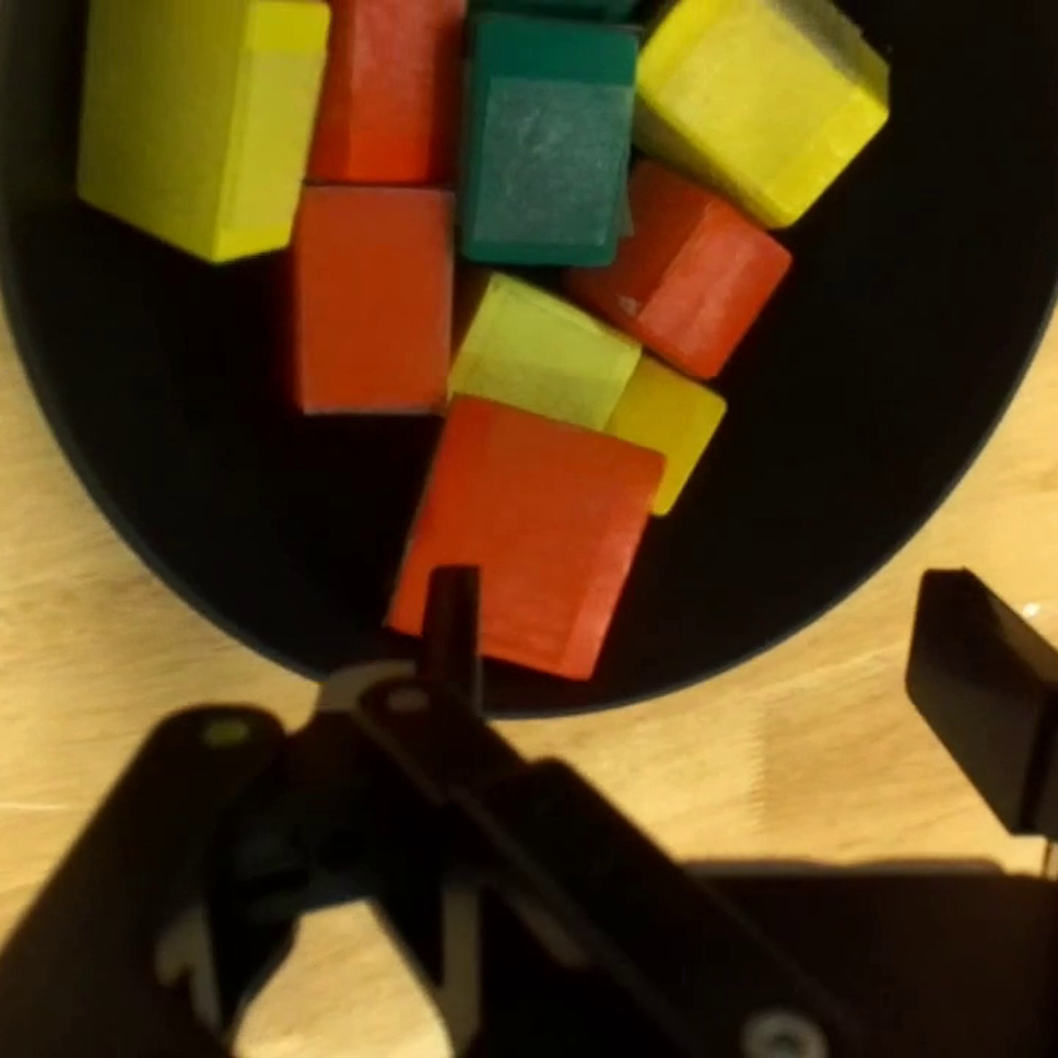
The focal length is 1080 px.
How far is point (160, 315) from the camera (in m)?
0.189
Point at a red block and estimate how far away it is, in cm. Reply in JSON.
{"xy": [531, 531], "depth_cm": 19.6}
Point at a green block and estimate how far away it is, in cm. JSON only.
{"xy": [547, 155], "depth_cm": 17.7}
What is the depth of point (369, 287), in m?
0.179
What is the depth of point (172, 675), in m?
0.246
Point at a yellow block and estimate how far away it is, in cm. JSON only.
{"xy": [767, 109], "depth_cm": 18.4}
